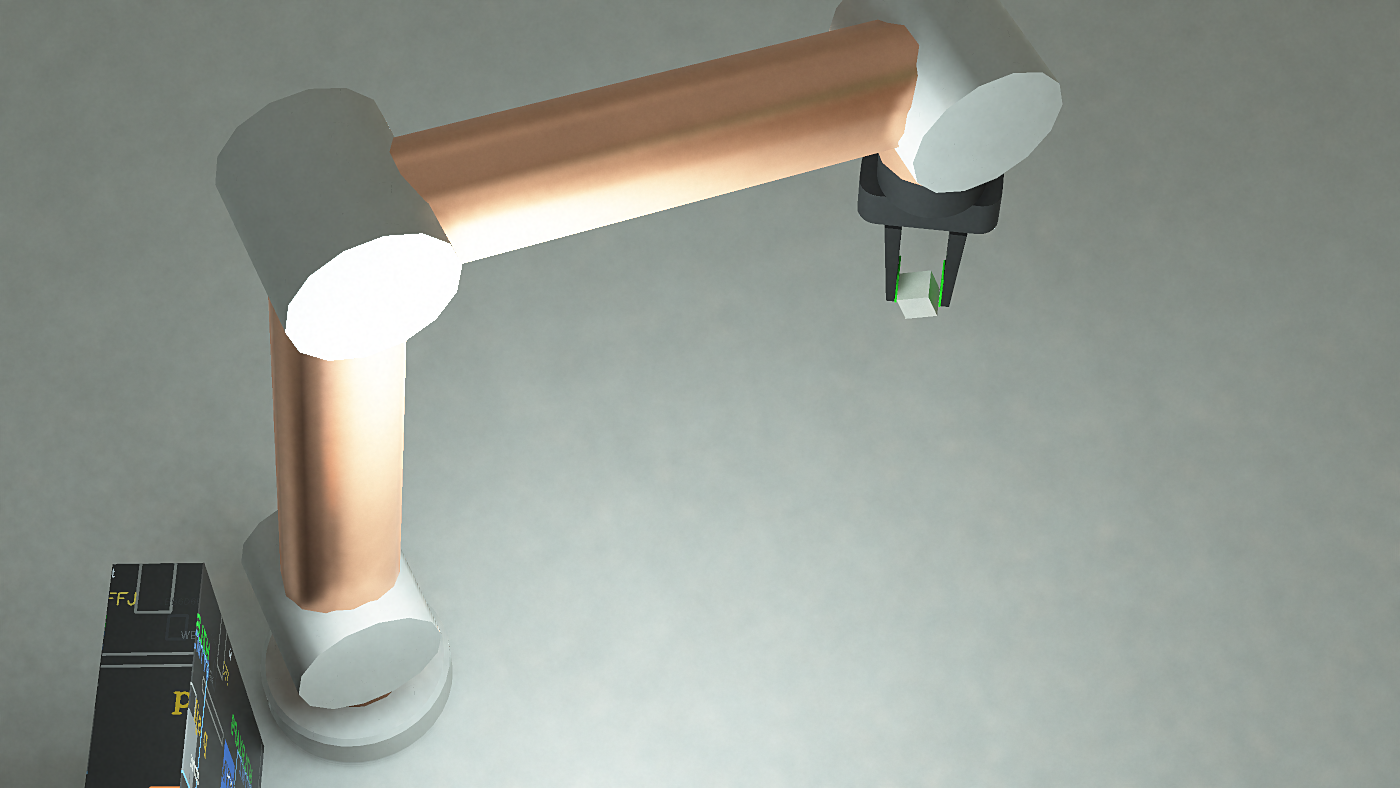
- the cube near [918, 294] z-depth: 178 centimeters.
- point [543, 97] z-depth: 217 centimeters.
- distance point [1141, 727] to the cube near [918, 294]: 37 centimeters.
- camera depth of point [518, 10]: 223 centimeters.
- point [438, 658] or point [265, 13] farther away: Point [265, 13].
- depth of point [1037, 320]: 205 centimeters.
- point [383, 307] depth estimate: 141 centimeters.
